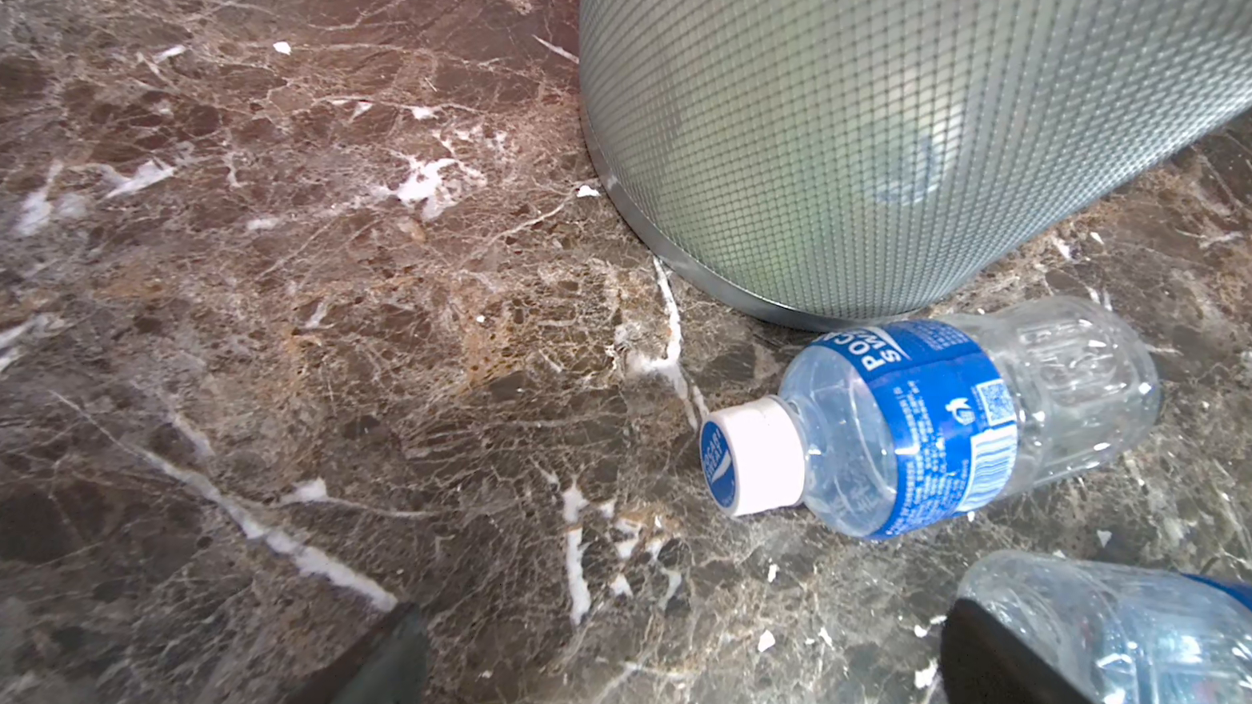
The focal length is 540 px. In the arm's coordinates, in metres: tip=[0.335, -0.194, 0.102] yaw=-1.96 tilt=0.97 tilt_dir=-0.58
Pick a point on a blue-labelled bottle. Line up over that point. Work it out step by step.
Blue-labelled bottle: at (928, 416)
Spot straight below the gripper: (602, 628)
Error right in the picture ≈ 0.081 m
Error up in the picture ≈ 0.050 m
Picture right, in the arm's axes = (cos(yaw), sin(yaw)) = (cos(-1.96), sin(-1.96)) = (-0.379, -0.925)
Picture up, in the arm's axes = (-sin(yaw), cos(yaw)) = (0.925, -0.379)
Move = error right * picture right + error up * picture up = 0.081 * (-0.379, -0.925) + 0.050 * (0.925, -0.379) = (0.016, -0.094) m
Target = tip + move = (0.335, -0.194) + (0.016, -0.094) = (0.351, -0.288) m
Distance to move = sqrt(0.016^2 + (-0.094)^2) = 0.095 m
Lined up already (within 0.02 m)? 0.095 >= 0.02, so no
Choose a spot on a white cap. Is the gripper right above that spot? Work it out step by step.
White cap: at (752, 443)
Spot straight below the gripper: (602, 628)
Error right in the picture ≈ 0.033 m
Error up in the picture ≈ 0.044 m
Picture right, in the arm's axes = (cos(yaw), sin(yaw)) = (cos(-1.96), sin(-1.96)) = (-0.379, -0.925)
Picture up, in the arm's axes = (-sin(yaw), cos(yaw)) = (0.925, -0.379)
Move = error right * picture right + error up * picture up = 0.033 * (-0.379, -0.925) + 0.044 * (0.925, -0.379) = (0.028, -0.047) m
Target = tip + move = (0.335, -0.194) + (0.028, -0.047) = (0.363, -0.241) m
Distance to move = sqrt(0.028^2 + (-0.047)^2) = 0.055 m
Lined up (within 0.02 m)? 0.055 >= 0.02, so no
